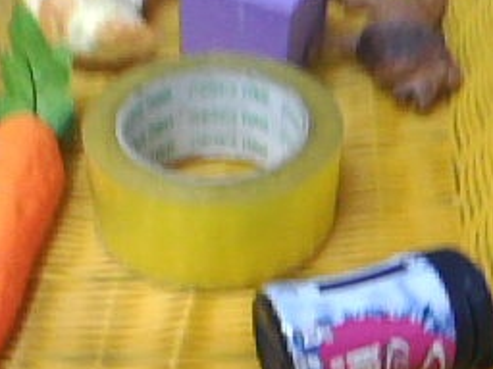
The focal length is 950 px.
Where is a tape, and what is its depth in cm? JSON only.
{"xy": [257, 116], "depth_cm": 43.3}
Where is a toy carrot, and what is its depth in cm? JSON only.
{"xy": [16, 187], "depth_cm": 40.3}
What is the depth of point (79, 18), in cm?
47.5
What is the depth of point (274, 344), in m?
0.335
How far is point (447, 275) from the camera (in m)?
0.333
